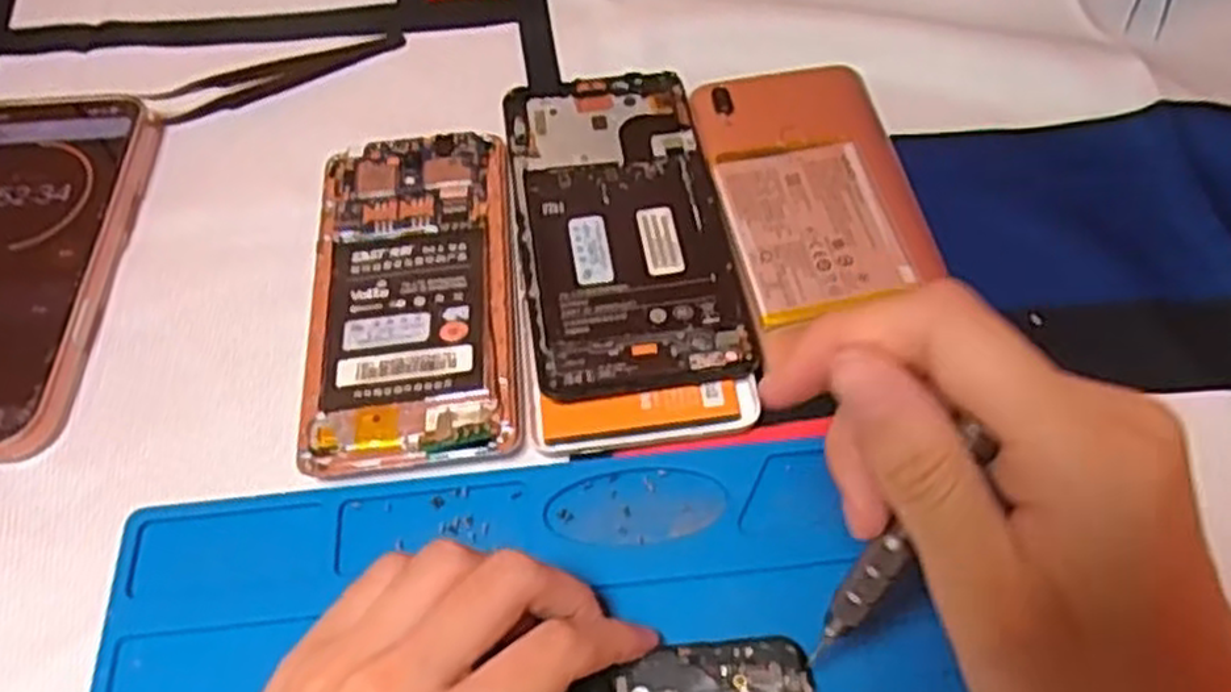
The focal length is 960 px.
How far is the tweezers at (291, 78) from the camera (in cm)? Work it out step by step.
Edge pixels: (152, 101), (402, 34)
Actual size across the view ~ 11.4 cm
Size in the image = sqrt((402 - 152)**2 + (101 - 34)**2) = 259 px
Depth = focal length * actual size / size in the image = 960 * 11.4 / 259 = 42.3 cm
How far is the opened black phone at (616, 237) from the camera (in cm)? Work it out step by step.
Edge pixels: (604, 78), (652, 390)
Actual size across the view ~ 11.8 cm
Size in the image = sqrt((652 - 604)**2 + (390 - 78)**2) = 316 px
Depth = focal length * actual size / size in the image = 960 * 11.8 / 316 = 35.8 cm
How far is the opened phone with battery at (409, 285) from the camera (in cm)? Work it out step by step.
Edge pixels: (409, 139), (409, 470)
Actual size across the view ~ 11.9 cm
Size in the image = 470 - 139 = 331 px
Depth = focal length * actual size / size in the image = 960 * 11.9 / 331 = 34.5 cm
